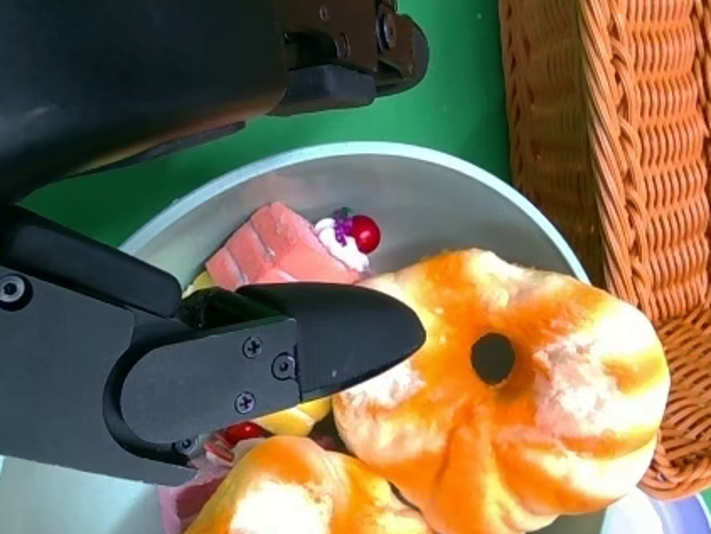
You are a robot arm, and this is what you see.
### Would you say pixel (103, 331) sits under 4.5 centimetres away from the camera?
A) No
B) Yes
A)

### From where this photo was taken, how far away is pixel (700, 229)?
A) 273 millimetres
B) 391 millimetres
B)

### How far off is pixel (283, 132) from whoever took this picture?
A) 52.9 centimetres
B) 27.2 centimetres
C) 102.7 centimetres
B)

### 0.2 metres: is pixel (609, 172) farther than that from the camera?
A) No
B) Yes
B)

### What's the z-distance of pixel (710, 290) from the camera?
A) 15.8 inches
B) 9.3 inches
A)

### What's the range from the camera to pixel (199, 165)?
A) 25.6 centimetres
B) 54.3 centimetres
A)

